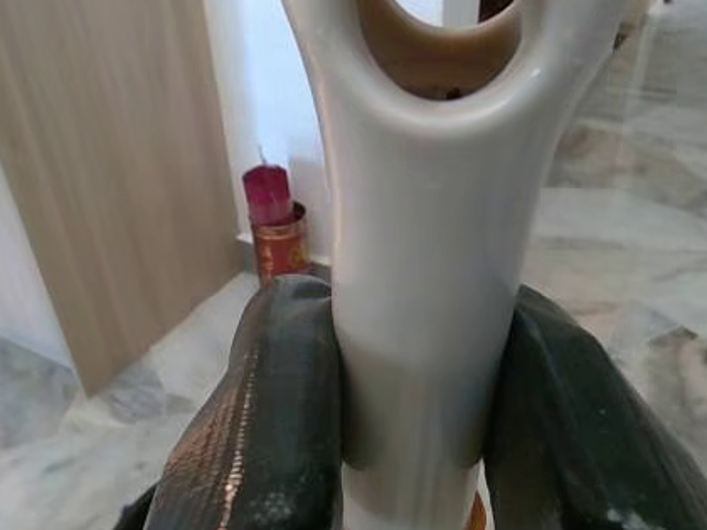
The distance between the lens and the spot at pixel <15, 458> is 106.5 centimetres.
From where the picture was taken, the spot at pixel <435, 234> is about 6.5 centimetres away.
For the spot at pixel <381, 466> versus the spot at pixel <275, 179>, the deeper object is the spot at pixel <275, 179>.
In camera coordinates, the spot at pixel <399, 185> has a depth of 6.3 centimetres.
